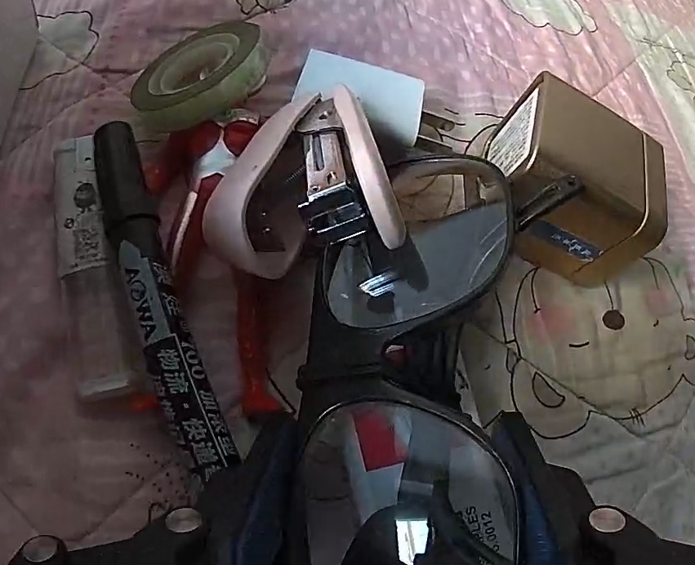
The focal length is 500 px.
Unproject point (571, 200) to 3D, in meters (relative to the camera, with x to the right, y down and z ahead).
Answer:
(0.063, -0.024, 0.130)

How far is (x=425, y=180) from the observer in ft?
0.548

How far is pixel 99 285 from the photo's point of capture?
130mm

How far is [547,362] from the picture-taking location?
15.4cm

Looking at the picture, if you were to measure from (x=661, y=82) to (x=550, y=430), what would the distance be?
232 millimetres

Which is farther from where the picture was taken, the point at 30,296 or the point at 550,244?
the point at 550,244

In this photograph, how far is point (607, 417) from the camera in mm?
151

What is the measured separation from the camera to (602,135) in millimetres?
139

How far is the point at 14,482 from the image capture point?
0.107 metres

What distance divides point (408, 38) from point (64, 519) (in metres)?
0.216

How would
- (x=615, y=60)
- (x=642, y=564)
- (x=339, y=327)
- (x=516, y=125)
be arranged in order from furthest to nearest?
(x=615, y=60) > (x=516, y=125) > (x=339, y=327) > (x=642, y=564)

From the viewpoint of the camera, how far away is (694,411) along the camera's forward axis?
0.161 metres

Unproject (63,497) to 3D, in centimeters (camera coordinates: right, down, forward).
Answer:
(-7.7, 5.6, 10.9)

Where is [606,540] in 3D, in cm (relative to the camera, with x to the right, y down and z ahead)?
(4.1, 4.2, 6.5)

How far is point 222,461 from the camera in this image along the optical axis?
11.3 cm

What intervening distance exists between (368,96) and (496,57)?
0.090 metres

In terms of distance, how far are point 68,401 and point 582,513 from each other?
0.414ft

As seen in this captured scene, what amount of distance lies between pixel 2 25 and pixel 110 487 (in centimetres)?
15.8

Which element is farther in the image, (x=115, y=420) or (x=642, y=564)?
(x=115, y=420)

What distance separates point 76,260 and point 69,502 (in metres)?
0.067

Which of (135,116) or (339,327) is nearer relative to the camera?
(339,327)

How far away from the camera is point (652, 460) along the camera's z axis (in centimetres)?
14.8

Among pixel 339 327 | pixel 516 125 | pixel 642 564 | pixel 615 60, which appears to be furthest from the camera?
pixel 615 60
